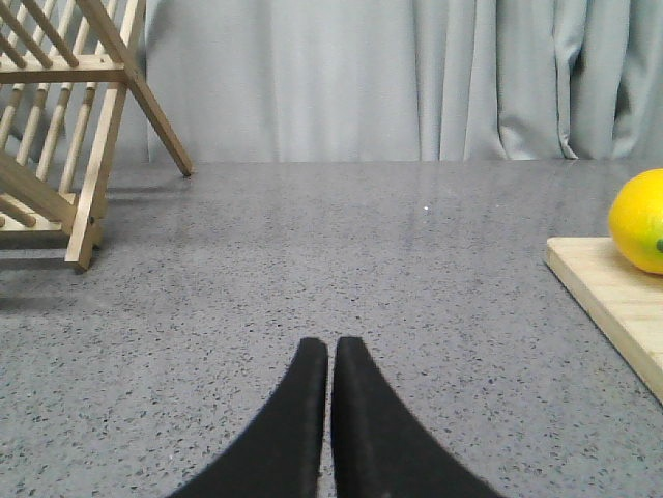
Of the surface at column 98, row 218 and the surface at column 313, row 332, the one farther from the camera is the surface at column 98, row 218.
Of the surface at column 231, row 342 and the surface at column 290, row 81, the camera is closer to the surface at column 231, row 342.
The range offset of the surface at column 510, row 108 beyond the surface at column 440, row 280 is 31.3 centimetres.
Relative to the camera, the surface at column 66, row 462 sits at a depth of 21.7 centimetres.
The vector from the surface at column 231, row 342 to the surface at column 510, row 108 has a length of 53.0 centimetres.
